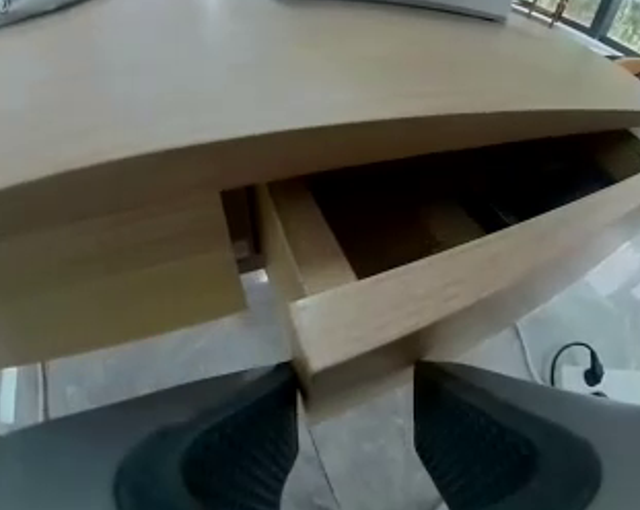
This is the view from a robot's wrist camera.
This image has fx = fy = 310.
Estimate how far point column 85, row 389 lies from point column 599, row 379 in the physical scene. Straight line: 83.7 centimeters.
Guess how far point column 599, row 379 is from the lens. I'd say 40.1 centimeters.
Of point column 293, row 19 and point column 387, row 504, which has the smaller depth? Point column 293, row 19.
From the camera's point of view, is point column 453, row 110 or point column 85, row 389 farther away? Point column 85, row 389, I'd say.
Report the depth value at point column 402, row 453. It's roughly 39.9 centimeters from the lens.
Guess how far point column 591, row 385 is from the lens. That's 40.9 centimeters.
